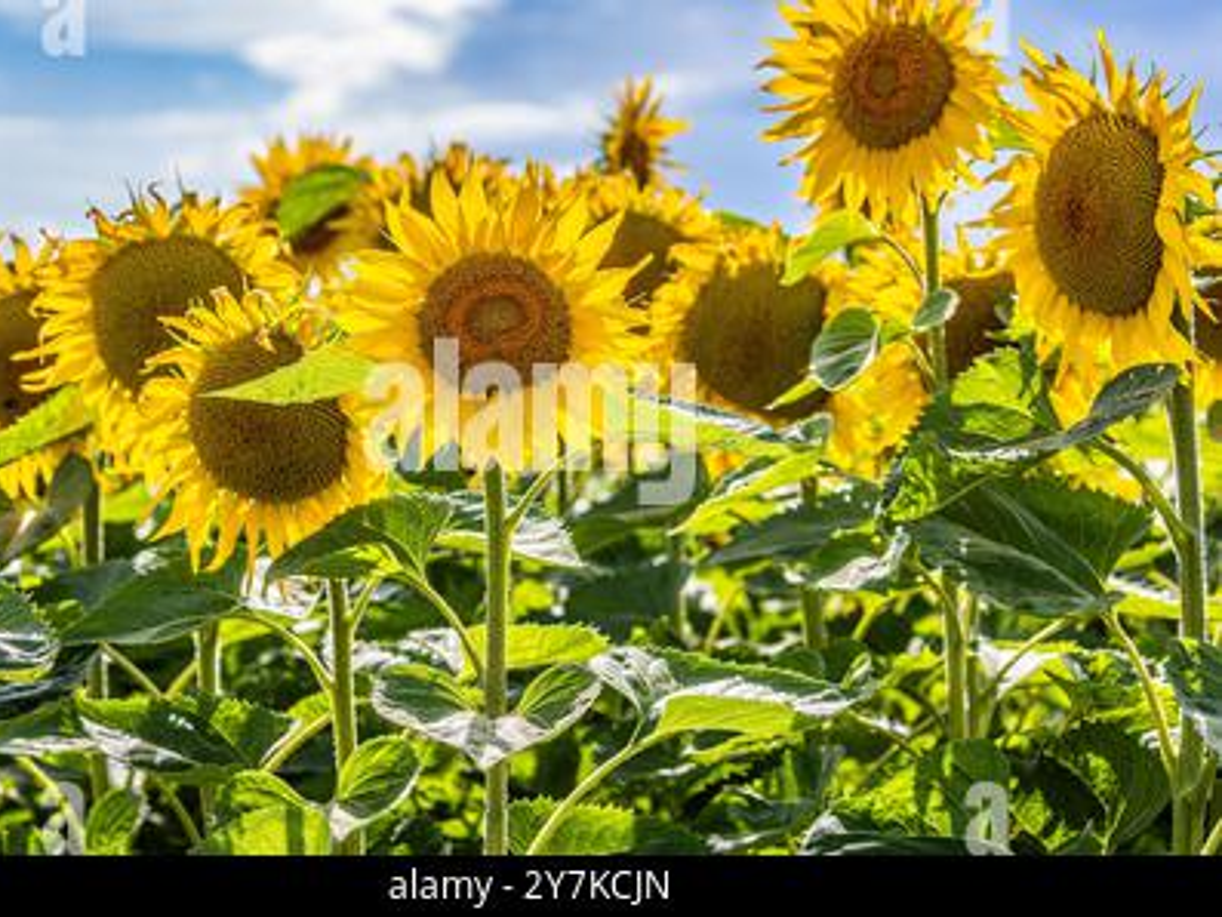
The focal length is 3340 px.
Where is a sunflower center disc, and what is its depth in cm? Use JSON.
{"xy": [1103, 213], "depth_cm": 220.0}
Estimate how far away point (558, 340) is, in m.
2.014
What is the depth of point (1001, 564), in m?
2.107
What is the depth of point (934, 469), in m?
2.134
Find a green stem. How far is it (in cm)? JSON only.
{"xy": [1189, 610], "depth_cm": 212.3}
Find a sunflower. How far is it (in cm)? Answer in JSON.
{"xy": [1103, 216], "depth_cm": 220.2}
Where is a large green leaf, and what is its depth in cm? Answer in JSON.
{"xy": [721, 693], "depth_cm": 199.1}
